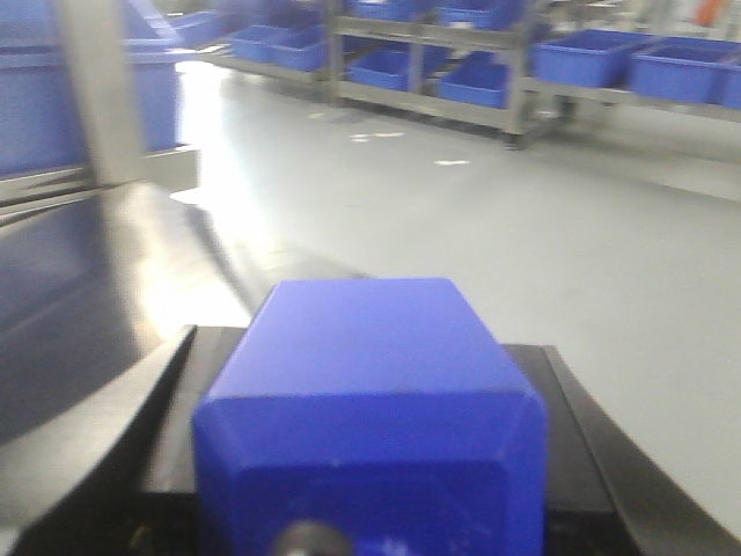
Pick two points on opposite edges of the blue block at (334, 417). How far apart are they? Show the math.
Real size: about 4.1 cm
Opposite edges: (195, 417), (544, 417)
Size in the image = 544 - 195 = 349 px
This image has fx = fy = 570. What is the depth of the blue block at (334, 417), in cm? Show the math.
Depth = focal length * real size / size in the image = 570 * 4.1 / 349 = 6.7 cm
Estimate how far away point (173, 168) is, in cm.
94.5
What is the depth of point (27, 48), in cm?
69.1
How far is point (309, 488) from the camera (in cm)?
6.4
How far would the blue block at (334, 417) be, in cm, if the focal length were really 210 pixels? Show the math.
Depth = focal length * real size / size in the image = 210 * 4.1 / 349 = 2.5 cm
